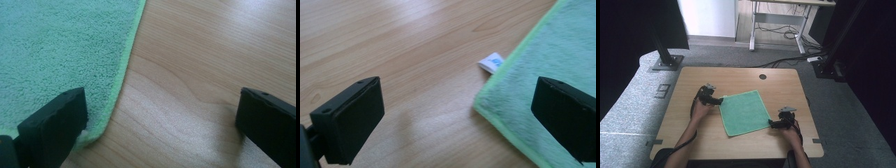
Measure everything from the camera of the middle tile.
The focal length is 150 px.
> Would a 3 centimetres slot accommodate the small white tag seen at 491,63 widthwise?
yes
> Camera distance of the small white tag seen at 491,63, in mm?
140 millimetres
